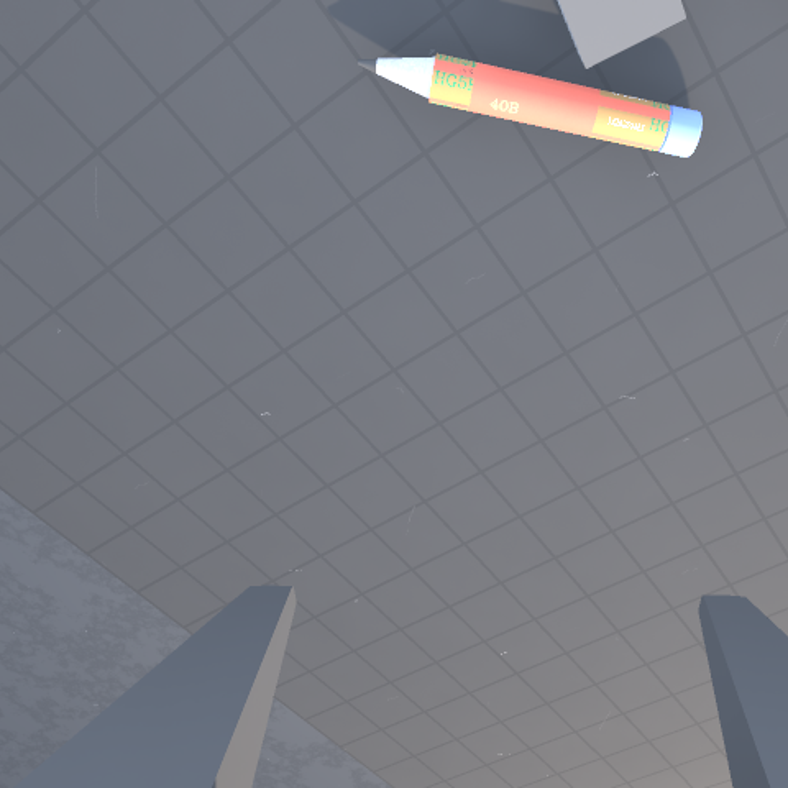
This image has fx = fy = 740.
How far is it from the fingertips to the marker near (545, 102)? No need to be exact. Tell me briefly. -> 21 cm, roughly.
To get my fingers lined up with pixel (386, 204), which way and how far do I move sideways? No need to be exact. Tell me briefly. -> That's 5 cm left.
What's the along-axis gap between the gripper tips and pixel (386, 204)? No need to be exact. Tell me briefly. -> Pixel (386, 204): 22 cm.
